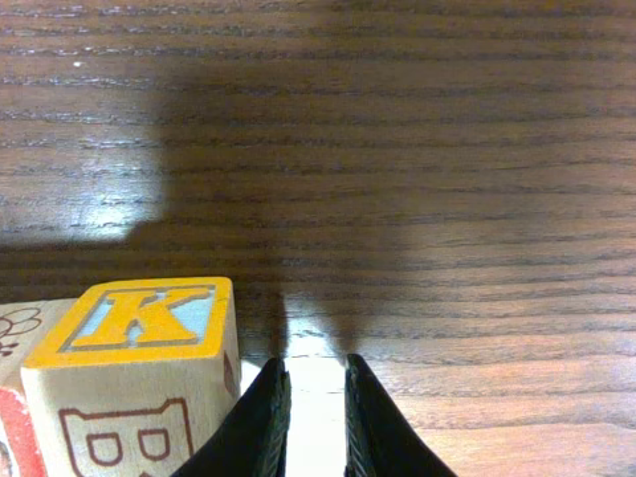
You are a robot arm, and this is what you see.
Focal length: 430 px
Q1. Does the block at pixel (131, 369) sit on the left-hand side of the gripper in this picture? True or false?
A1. true

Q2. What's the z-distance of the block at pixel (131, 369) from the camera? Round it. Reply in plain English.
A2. 7 cm from the camera.

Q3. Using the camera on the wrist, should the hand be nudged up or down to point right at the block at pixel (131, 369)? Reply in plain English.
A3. Up, in the image.

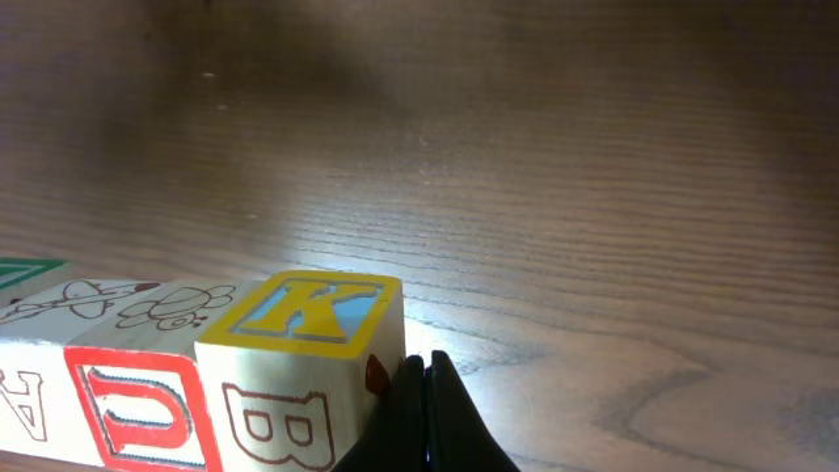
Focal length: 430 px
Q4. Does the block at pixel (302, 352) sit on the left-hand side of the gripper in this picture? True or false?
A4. true

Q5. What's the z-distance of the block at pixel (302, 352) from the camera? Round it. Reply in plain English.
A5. 7 cm from the camera.

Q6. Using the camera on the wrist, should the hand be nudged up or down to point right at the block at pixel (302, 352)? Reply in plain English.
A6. Up, in the image.

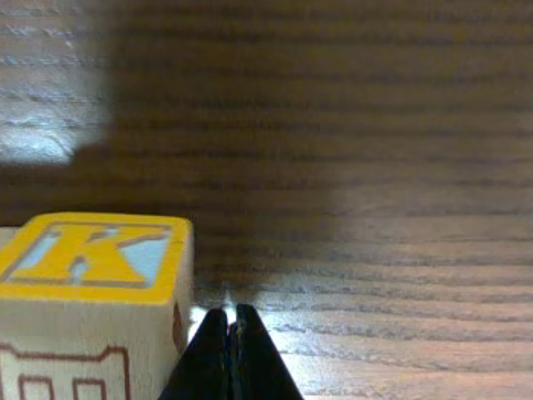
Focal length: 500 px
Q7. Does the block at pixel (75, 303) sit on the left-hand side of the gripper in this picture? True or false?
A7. true

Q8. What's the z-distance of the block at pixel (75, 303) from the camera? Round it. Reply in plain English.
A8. 7 cm from the camera.

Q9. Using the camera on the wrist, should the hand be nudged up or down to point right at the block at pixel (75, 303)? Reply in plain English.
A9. Up, in the image.

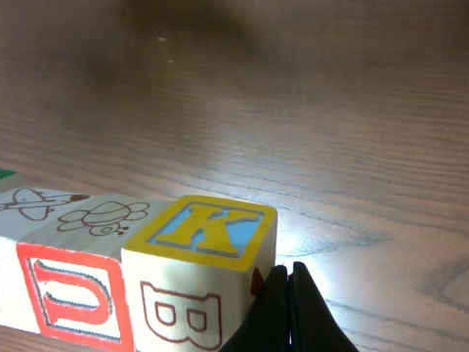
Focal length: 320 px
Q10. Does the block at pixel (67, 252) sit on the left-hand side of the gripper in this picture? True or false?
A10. true

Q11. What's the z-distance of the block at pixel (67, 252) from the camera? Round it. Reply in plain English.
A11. 9 cm from the camera.

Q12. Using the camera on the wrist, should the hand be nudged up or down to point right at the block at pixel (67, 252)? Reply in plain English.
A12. Up, in the image.

